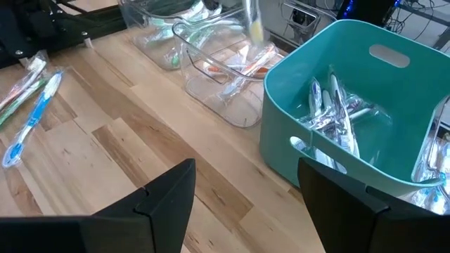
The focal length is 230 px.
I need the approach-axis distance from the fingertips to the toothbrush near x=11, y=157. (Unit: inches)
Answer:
5.8 inches
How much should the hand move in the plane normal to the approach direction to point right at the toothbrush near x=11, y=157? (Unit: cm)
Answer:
27.9 centimeters to the left, 7.8 centimeters down
